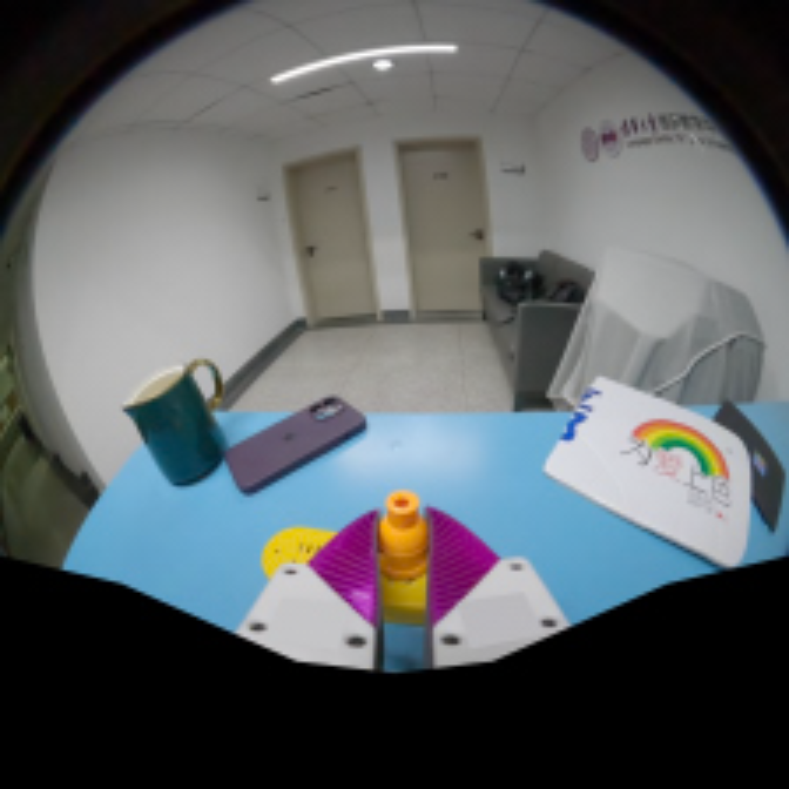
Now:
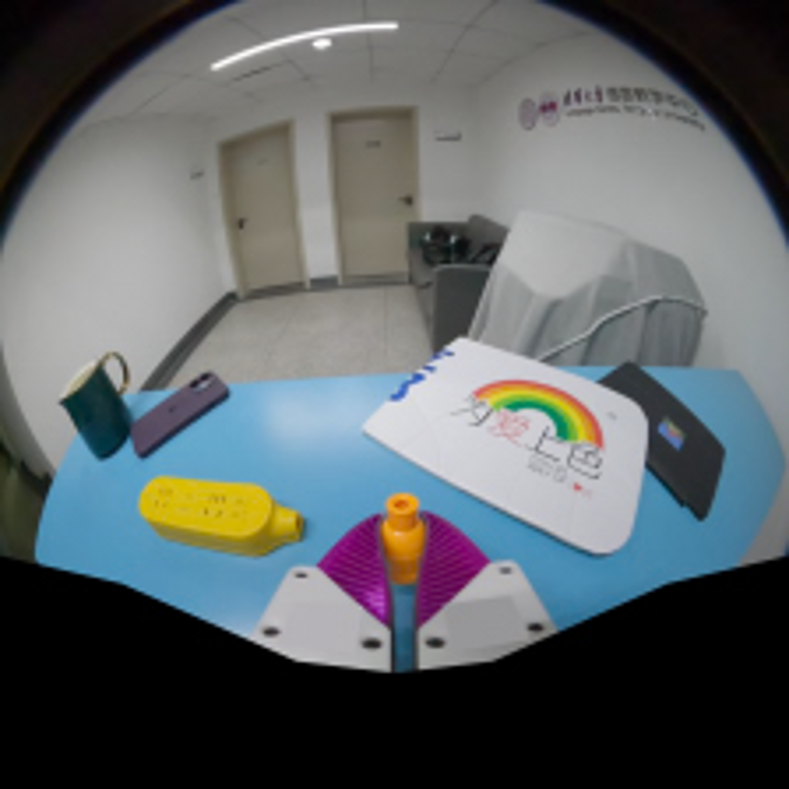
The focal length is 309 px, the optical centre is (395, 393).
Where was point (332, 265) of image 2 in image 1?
[406, 299]
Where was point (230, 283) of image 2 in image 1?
[300, 310]
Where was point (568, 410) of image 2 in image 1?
[703, 447]
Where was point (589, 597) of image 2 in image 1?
out of view
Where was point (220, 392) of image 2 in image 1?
[356, 423]
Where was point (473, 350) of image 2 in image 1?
[616, 389]
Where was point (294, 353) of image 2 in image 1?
[368, 386]
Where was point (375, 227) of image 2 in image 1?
[447, 261]
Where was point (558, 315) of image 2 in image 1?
[661, 354]
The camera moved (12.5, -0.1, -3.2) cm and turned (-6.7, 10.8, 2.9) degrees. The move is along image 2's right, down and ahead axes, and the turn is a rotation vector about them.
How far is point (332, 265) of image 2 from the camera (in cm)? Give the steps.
Match in image 1: (406, 299)
Lens distortion: too large to triangulate
Depth ≈ 319.9 cm
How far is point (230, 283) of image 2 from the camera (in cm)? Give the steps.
Match in image 1: (300, 310)
Lens distortion: too large to triangulate
Depth ≈ 318.6 cm
